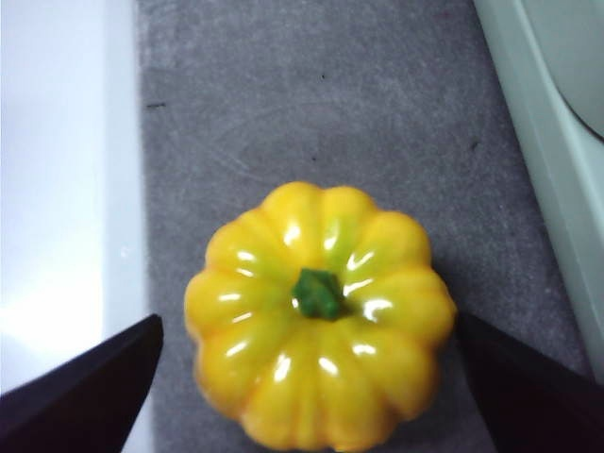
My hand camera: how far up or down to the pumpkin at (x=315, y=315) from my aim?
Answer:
I'd say 10 millimetres up.
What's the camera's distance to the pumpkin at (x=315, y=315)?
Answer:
About 110 millimetres from the camera.
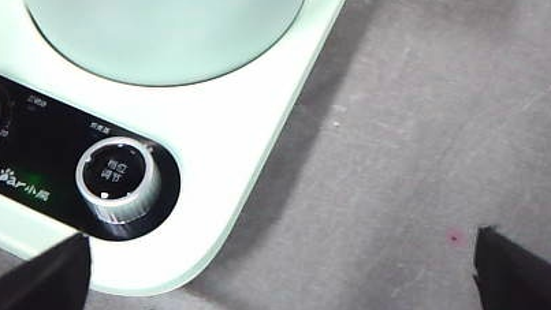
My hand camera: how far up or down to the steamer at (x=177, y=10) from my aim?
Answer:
I'd say 15 millimetres up.
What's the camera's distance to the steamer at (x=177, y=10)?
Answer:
About 257 millimetres from the camera.
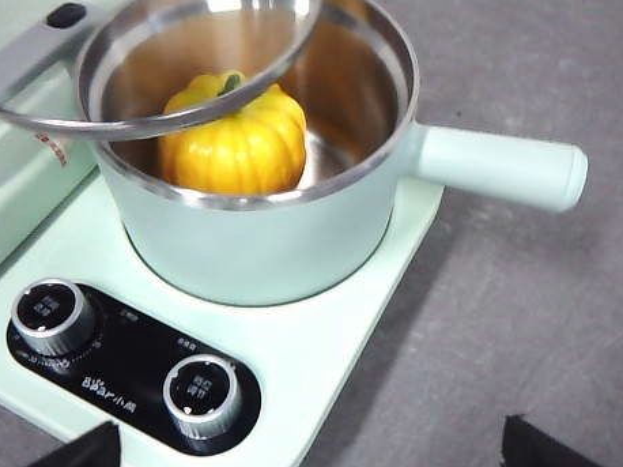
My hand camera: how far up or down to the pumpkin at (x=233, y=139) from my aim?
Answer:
I'd say 31 millimetres up.
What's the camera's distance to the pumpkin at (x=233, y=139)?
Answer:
About 312 millimetres from the camera.
